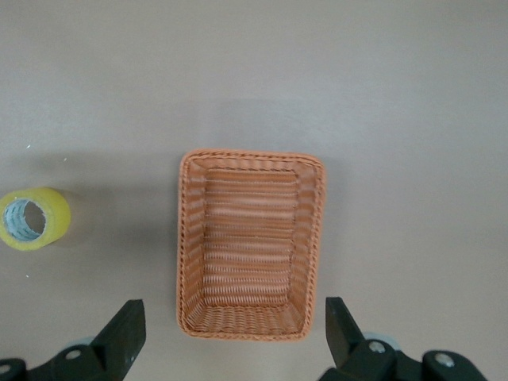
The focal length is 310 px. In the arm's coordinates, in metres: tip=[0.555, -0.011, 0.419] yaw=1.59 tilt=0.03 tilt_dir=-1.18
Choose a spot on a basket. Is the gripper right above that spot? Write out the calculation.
Basket: at (251, 204)
Going straight down, the gripper lands at: (253, 196)
Gap right in the image ≈ -0.003 m
Gap up in the image ≈ -0.016 m
Image right, in the arm's axes = (cos(yaw), sin(yaw)) = (cos(1.59), sin(1.59)) = (-0.019, 1.000)
Image up, in the arm's axes = (-sin(yaw), cos(yaw)) = (-1.000, -0.019)
Move = gap right × image right + gap up × image up = -0.003 × (-0.019, 1.000) + (-0.016) × (-1.000, -0.019) = (0.016, -0.003) m
Target = tip + move = (0.555, -0.011) + (0.016, -0.003) = (0.571, -0.014) m
Length of the move = √(0.016² + (-0.003)²) = 0.016 m
Lined up (within 0.02 m)? 0.016 < 0.02, so yes
